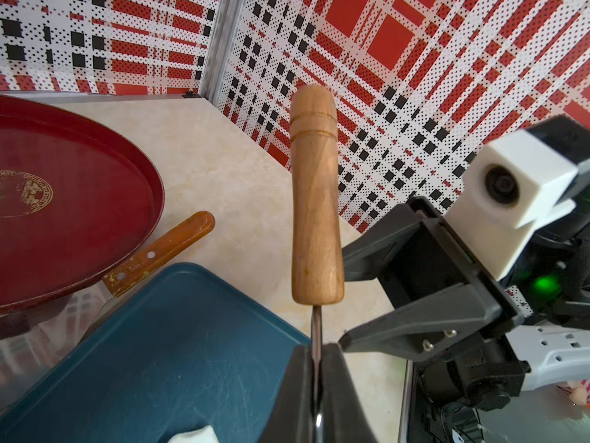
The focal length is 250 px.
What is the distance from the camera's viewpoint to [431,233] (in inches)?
6.49

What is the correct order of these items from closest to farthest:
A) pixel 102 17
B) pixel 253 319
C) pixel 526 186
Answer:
pixel 526 186, pixel 253 319, pixel 102 17

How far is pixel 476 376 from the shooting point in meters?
0.295

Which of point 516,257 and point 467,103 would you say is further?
point 467,103

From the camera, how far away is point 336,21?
1.747ft

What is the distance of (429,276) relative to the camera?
172mm

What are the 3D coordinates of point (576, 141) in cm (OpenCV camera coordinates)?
(12.4, -3.3, 9.9)

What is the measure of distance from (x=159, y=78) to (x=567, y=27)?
0.800m

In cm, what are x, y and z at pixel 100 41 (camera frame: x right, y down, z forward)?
(-35.7, -31.3, 48.7)

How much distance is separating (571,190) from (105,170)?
1.630 ft

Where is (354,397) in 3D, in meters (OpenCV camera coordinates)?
(0.017, 0.045, 0.067)

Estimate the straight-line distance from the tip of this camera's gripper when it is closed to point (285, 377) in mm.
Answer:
21

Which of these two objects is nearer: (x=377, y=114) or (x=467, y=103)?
(x=467, y=103)

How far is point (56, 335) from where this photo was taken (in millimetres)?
250

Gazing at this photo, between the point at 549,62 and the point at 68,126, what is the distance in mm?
791

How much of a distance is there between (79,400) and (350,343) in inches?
9.69

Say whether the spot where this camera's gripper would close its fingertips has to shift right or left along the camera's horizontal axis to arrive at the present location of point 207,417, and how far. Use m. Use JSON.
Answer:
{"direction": "left", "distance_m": 0.092}

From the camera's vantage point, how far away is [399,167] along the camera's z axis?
1.907 ft

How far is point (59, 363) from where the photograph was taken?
230 millimetres

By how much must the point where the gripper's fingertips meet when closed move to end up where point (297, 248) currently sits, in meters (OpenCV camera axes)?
(-0.006, -0.038, 0.016)

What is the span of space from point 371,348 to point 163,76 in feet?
2.336

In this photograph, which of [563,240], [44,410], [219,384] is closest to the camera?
[563,240]

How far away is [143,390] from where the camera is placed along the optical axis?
246mm

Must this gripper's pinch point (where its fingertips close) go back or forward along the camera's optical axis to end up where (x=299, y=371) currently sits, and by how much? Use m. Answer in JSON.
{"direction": "back", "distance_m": 0.017}

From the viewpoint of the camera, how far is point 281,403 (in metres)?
0.068

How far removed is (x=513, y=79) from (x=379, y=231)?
49.6 centimetres

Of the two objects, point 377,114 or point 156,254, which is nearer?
point 156,254
